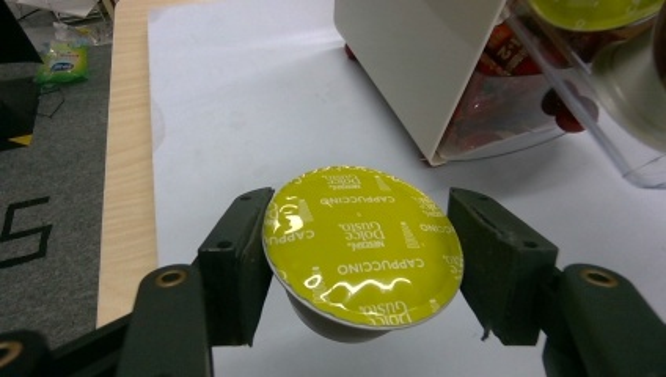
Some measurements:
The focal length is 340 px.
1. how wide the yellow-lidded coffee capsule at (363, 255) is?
5.0 centimetres
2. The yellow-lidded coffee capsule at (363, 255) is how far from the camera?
8.3 centimetres
